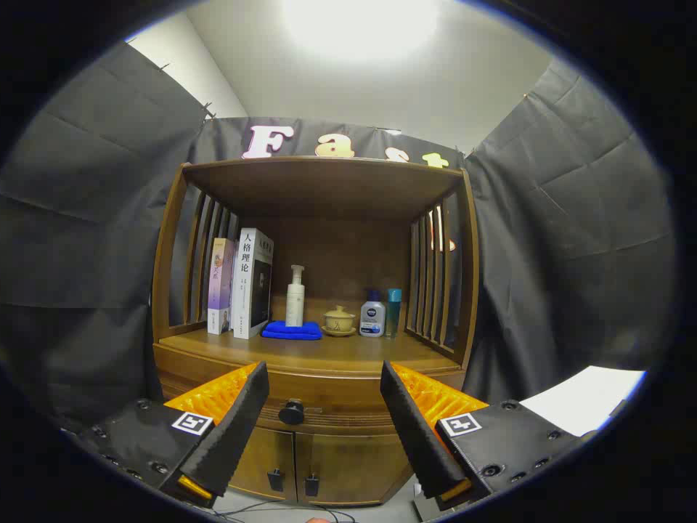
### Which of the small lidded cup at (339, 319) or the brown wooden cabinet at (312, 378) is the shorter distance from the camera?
The brown wooden cabinet

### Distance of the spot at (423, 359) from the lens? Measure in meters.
0.381 meters

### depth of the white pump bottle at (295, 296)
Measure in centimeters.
57.9 centimeters

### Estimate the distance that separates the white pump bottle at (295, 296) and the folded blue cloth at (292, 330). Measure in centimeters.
11.1 centimeters

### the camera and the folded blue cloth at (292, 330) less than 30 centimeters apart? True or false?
False

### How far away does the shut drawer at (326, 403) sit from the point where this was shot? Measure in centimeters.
29.1 centimeters

